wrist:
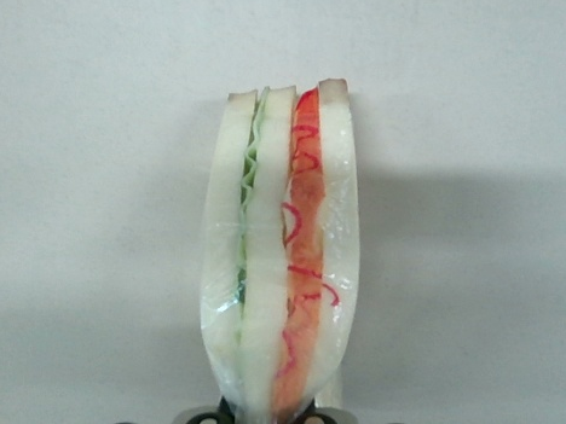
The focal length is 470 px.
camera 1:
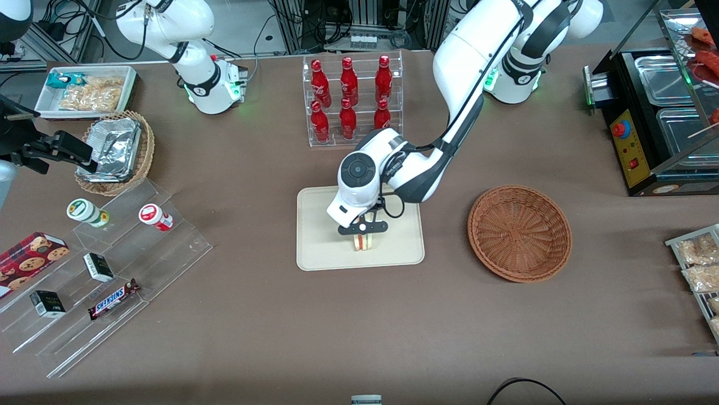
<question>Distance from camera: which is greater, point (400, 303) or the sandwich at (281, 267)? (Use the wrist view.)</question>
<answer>point (400, 303)</answer>
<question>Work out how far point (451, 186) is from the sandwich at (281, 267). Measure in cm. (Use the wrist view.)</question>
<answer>10.1 cm</answer>
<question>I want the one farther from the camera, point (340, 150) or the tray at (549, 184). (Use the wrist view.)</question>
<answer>the tray at (549, 184)</answer>
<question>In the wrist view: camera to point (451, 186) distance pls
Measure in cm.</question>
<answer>20.6 cm</answer>
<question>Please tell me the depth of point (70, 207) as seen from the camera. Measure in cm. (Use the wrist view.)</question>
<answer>21.8 cm</answer>
